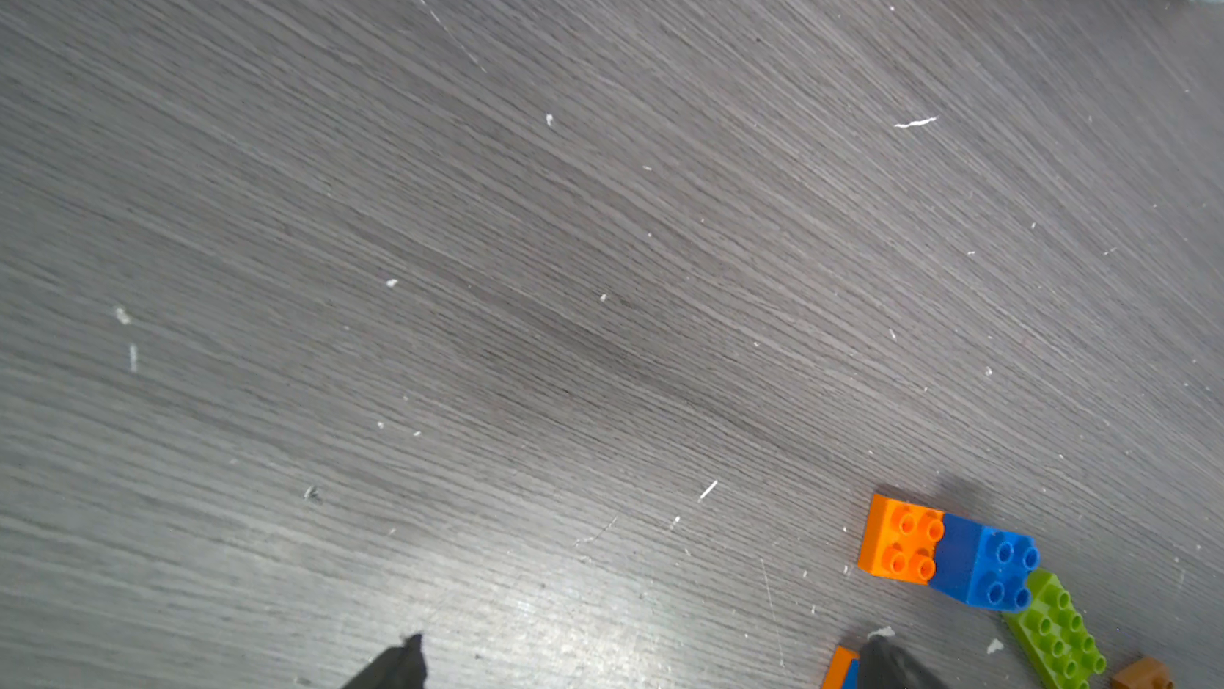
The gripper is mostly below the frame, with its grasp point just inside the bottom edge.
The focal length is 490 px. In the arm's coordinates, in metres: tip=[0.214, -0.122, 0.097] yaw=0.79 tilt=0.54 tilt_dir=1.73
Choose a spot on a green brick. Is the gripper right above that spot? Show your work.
Green brick: pixel (1048, 626)
Spot straight below the gripper: (551, 543)
Gap right in the picture: about 0.243 m
Gap up in the picture: about -0.061 m
Picture right, in the arm's axes = (cos(yaw), sin(yaw)) = (cos(0.79), sin(0.79)) = (0.704, 0.710)
Picture up, in the arm's axes = (-sin(yaw), cos(yaw)) = (-0.710, 0.704)
Move = gap right * picture right + gap up * picture up = 0.243 * (0.704, 0.710) + (-0.061) * (-0.710, 0.704) = (0.214, 0.130) m
New position = tip + move = (0.214, -0.122) + (0.214, 0.130) = (0.428, 0.008) m
Length of the move = sqrt(0.214^2 + 0.130^2) = 0.250 m
Lined up (within 0.02 m)? 0.250 >= 0.02, so no
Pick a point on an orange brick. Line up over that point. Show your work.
Orange brick: pixel (901, 529)
Spot straight below the gripper: (551, 543)
Gap right in the picture: about 0.146 m
Gap up in the picture: about -0.005 m (measured in the arm's xy plane; from this camera angle, the point appears above the landing spot)
Picture right, in the arm's axes = (cos(yaw), sin(yaw)) = (cos(0.79), sin(0.79)) = (0.704, 0.710)
Picture up, in the arm's axes = (-sin(yaw), cos(yaw)) = (-0.710, 0.704)
Move = gap right * picture right + gap up * picture up = 0.146 * (0.704, 0.710) + (-0.005) * (-0.710, 0.704) = (0.106, 0.100) m
New position = tip + move = (0.214, -0.122) + (0.106, 0.100) = (0.320, -0.022) m
Length of the move = sqrt(0.106^2 + 0.100^2) = 0.146 m
Lined up already (within 0.02 m)? 0.146 >= 0.02, so no
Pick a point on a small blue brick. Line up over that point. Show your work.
Small blue brick: pixel (984, 559)
Spot straight below the gripper: (551, 543)
Gap right in the picture: about 0.175 m
Gap up in the picture: about -0.016 m
Picture right, in the arm's axes = (cos(yaw), sin(yaw)) = (cos(0.79), sin(0.79)) = (0.704, 0.710)
Picture up, in the arm's axes = (-sin(yaw), cos(yaw)) = (-0.710, 0.704)
Move = gap right * picture right + gap up * picture up = 0.175 * (0.704, 0.710) + (-0.016) * (-0.710, 0.704) = (0.135, 0.113) m
New position = tip + move = (0.214, -0.122) + (0.135, 0.113) = (0.349, -0.009) m
Length of the move = sqrt(0.135^2 + 0.113^2) = 0.176 m
Lined up already (within 0.02 m)? 0.176 >= 0.02, so no
